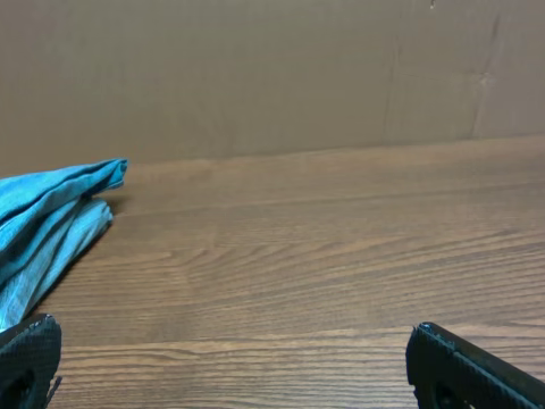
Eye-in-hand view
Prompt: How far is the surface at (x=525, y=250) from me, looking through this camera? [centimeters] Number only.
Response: 38.8

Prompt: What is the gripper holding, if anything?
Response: The gripper isn't holding anything.

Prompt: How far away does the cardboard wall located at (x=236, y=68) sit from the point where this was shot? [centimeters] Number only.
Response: 55.2

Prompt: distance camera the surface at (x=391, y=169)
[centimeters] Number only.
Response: 55.6

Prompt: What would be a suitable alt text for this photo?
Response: A crumpled blue cloth lies on a wood-grain surface in front of a plain brown backdrop, with dark gripper fingers at the lower corners.

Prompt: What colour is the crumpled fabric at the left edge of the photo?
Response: The fabric is blue.

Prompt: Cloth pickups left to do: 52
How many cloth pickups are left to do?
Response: 52 pickups

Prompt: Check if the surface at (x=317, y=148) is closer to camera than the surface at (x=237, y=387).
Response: Nope

